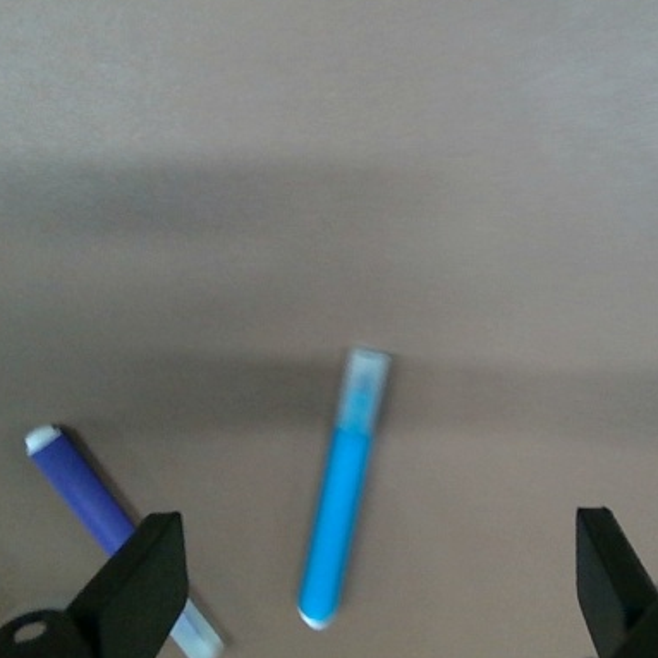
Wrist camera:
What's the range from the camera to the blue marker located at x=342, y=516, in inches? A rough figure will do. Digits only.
11
